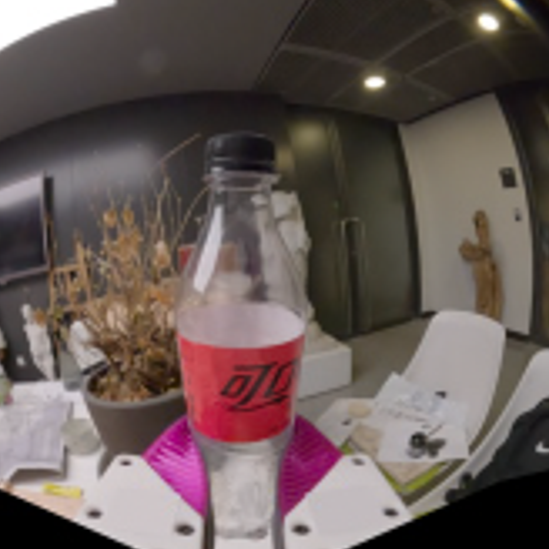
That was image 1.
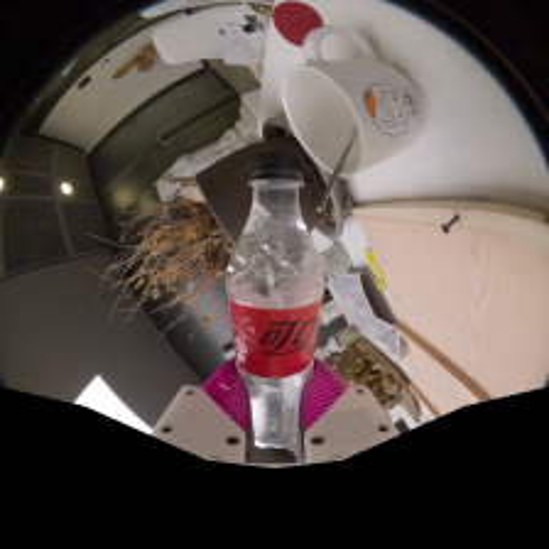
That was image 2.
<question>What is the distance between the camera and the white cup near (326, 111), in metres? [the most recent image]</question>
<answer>About 0.14m</answer>
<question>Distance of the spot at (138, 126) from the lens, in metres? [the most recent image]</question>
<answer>About 2.15m</answer>
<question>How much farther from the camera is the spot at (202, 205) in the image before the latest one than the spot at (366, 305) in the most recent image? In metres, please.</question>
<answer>1.87m</answer>
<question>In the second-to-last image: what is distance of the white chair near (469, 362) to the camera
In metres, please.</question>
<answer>About 0.83m</answer>
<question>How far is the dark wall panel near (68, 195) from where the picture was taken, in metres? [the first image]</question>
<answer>About 1.99m</answer>
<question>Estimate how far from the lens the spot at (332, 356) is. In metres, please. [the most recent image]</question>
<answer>About 0.96m</answer>
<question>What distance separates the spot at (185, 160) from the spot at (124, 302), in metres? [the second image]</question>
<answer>About 1.78m</answer>
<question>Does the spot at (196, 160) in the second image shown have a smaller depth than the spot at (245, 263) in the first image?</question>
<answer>No</answer>
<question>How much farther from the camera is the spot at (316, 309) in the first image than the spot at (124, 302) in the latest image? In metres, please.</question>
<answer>0.97m</answer>
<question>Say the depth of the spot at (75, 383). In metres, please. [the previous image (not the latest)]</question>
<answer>About 0.74m</answer>
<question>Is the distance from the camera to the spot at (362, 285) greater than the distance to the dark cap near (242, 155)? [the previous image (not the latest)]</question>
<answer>Yes</answer>
